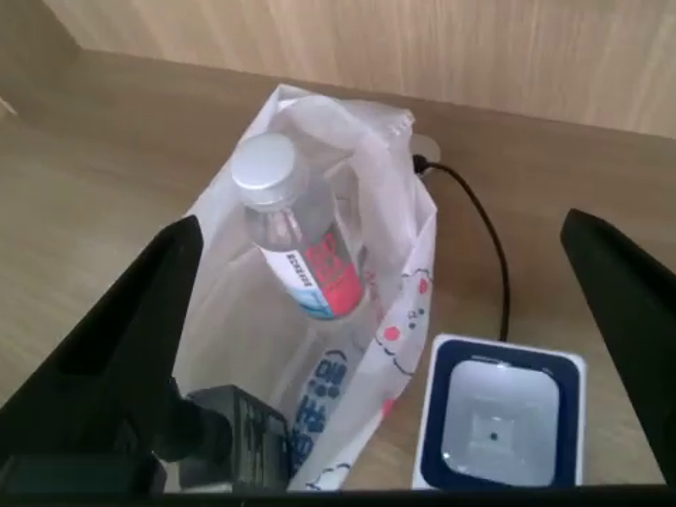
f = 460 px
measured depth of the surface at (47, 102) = 27 in
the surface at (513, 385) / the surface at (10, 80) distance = 29 in
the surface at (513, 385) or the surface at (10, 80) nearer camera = the surface at (513, 385)
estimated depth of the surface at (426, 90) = 21 in
